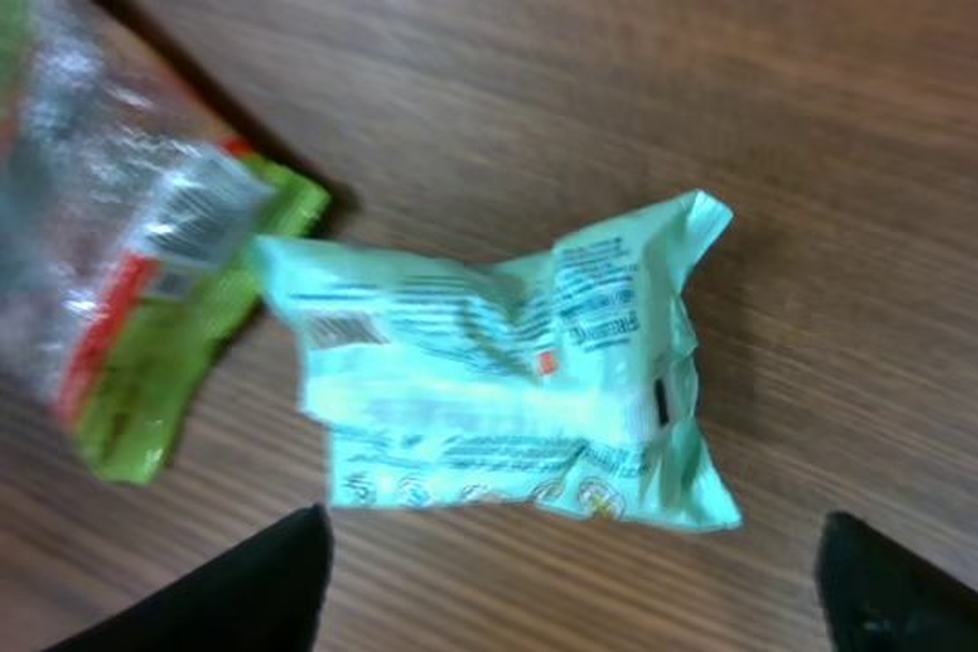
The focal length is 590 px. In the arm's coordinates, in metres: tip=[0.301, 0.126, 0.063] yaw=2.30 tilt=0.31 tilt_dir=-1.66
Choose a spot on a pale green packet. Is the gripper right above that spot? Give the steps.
Pale green packet: at (500, 373)
Spot straight below the gripper: (606, 458)
Error right in the image ≈ -0.024 m
Error up in the image ≈ 0.017 m
Image right, in the arm's axes = (cos(yaw), sin(yaw)) = (cos(2.30), sin(2.30)) = (-0.666, 0.746)
Image up, in the arm's axes = (-sin(yaw), cos(yaw)) = (-0.746, -0.666)
Move = error right × image right + error up × image up = -0.024 × (-0.666, 0.746) + 0.017 × (-0.746, -0.666) = (0.003, -0.029) m
Target = tip + move = (0.301, 0.126) + (0.003, -0.029) = (0.304, 0.097) m
Distance to move = √(0.003² + (-0.029)²) = 0.029 m
Lined up (within 0.02 m)? 0.029 ≥ 0.02, so no
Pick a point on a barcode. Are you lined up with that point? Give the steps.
Barcode: at (348, 328)
Spot straight below the gripper: (606, 458)
Error right in the image ≈ -0.061 m
Error up in the image ≈ 0.025 m
Image right, in the arm's axes = (cos(yaw), sin(yaw)) = (cos(2.30), sin(2.30)) = (-0.666, 0.746)
Image up, in the arm's axes = (-sin(yaw), cos(yaw)) = (-0.746, -0.666)
Move = error right × image right + error up × image up = -0.061 × (-0.666, 0.746) + 0.025 × (-0.746, -0.666) = (0.022, -0.062) m
Target = tip + move = (0.301, 0.126) + (0.022, -0.062) = (0.323, 0.064) m
Distance to move = √(0.022² + (-0.062)²) = 0.066 m
Lined up (within 0.02 m)? 0.066 ≥ 0.02, so no
